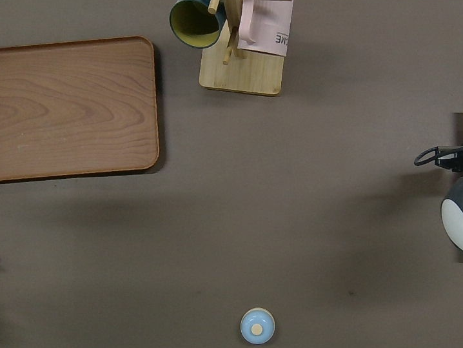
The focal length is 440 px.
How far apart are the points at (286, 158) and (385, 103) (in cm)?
22.6
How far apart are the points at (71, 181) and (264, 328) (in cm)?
45.9
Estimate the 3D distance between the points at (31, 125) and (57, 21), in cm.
21.5
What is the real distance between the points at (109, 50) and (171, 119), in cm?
18.3
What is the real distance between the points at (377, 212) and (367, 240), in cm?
5.6
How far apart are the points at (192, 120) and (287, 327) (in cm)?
43.9
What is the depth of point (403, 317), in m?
0.84
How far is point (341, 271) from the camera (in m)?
0.84
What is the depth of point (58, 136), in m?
0.85
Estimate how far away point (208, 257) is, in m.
0.84
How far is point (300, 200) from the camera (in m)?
0.85
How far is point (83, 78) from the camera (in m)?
0.87
